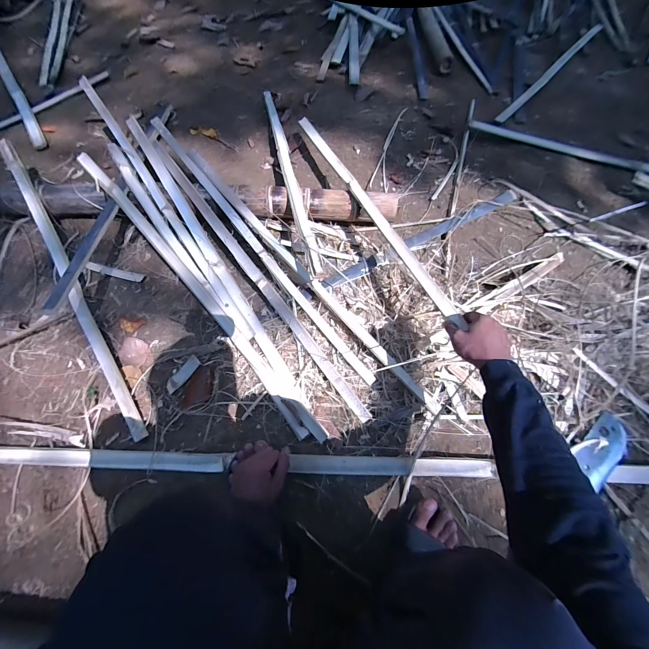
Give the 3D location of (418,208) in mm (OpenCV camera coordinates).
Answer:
(281, -345, 846)

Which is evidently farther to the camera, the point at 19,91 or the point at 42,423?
the point at 19,91

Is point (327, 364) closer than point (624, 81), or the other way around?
point (327, 364)

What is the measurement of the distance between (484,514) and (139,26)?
7.330 ft

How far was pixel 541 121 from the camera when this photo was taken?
1.027 meters

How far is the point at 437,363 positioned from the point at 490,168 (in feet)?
2.258

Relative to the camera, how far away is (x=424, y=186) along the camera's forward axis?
2.919 feet

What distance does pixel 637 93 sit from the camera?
1.125 metres

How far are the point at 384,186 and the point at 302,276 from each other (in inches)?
17.38

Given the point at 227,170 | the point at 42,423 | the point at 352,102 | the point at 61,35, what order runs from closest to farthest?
the point at 42,423
the point at 227,170
the point at 352,102
the point at 61,35

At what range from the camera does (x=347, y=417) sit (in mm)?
618

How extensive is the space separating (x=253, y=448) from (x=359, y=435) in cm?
21.9

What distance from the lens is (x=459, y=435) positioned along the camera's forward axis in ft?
2.001

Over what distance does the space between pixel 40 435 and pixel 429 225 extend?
3.483ft

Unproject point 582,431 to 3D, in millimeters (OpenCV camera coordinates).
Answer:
(540, 224, 593)

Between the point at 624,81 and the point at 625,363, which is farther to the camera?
the point at 624,81

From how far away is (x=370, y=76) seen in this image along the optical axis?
3.732ft

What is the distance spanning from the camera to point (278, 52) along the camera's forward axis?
121.4 cm

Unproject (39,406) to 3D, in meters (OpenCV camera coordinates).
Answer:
(-0.644, 0.185, 0.641)

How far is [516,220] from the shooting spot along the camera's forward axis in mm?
816

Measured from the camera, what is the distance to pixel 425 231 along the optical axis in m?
0.794

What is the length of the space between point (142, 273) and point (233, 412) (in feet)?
1.485

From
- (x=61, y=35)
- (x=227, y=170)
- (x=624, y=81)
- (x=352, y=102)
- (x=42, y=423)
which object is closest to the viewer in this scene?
(x=42, y=423)
